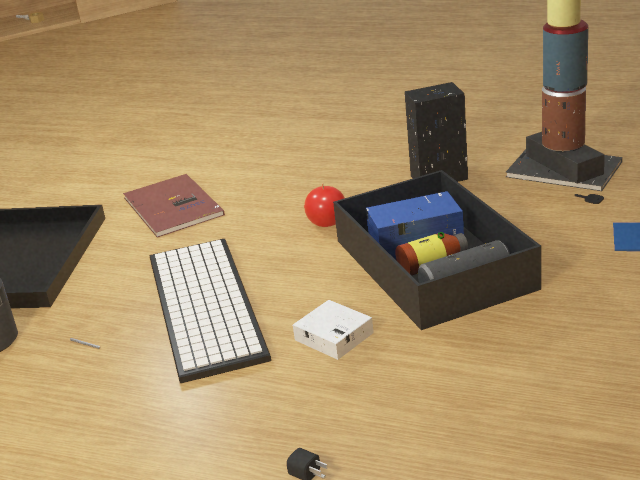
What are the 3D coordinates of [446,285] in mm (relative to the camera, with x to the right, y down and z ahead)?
(178, 64, 1433)

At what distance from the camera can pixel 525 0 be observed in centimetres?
270.0

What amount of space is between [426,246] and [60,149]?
963mm

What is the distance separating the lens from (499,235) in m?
1.575

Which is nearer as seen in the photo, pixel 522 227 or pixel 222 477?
pixel 222 477

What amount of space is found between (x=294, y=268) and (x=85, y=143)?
2.482ft

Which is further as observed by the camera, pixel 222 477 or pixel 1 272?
pixel 1 272

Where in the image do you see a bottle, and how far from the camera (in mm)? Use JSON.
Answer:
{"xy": [428, 250], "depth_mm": 1552}

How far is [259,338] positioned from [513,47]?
124.4cm

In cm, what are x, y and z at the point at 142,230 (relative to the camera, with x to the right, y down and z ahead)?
(-31.4, -1.7, 180.8)

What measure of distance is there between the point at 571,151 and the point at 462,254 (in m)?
0.401

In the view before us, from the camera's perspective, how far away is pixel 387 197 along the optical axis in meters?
1.692

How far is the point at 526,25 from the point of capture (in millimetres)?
2527

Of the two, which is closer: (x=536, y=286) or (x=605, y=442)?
(x=605, y=442)

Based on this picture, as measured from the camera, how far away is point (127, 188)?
1.965 meters

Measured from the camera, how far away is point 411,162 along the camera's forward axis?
1849 millimetres

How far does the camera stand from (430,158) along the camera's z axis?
5.907ft

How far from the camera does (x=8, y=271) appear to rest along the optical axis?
67.93 inches
